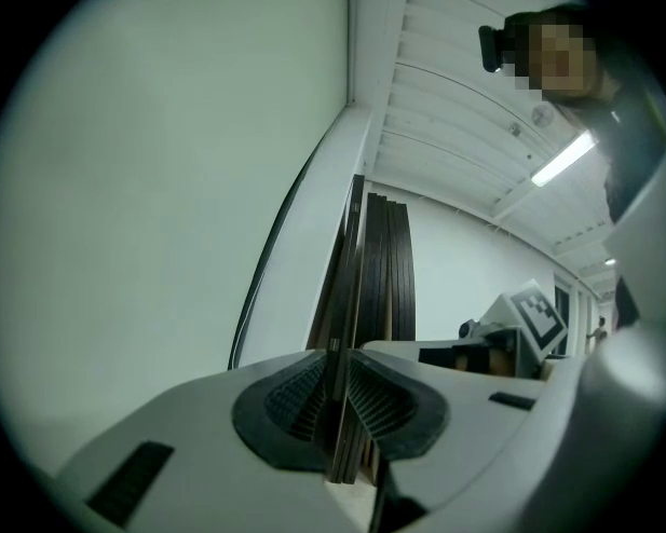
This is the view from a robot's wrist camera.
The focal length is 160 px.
is the point at (242,173) nearer to camera compared to the point at (406,197)
yes
is the point at (437,248) nearer to camera compared to the point at (289,339)
no
is the point at (301,331) nearer to camera compared to the point at (425,182)
yes
For this image, is the point at (453,209) less than 3 m away from the camera?
yes
